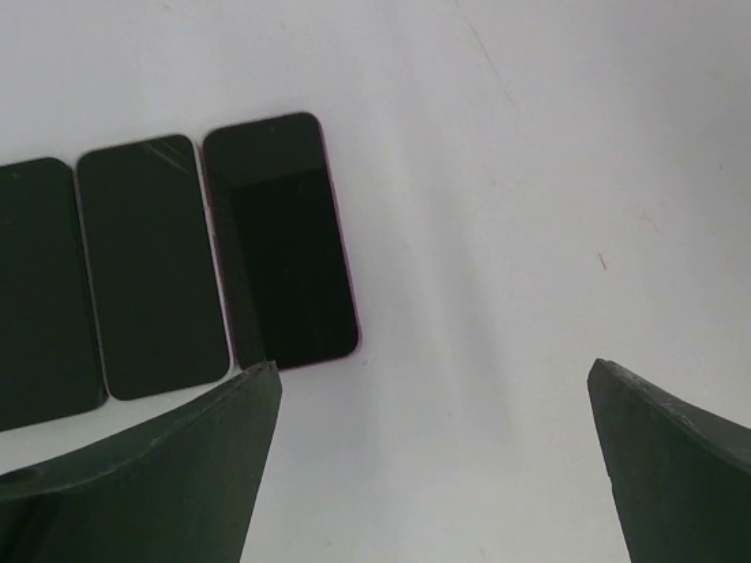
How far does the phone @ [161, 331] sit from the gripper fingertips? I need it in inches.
8.6 inches
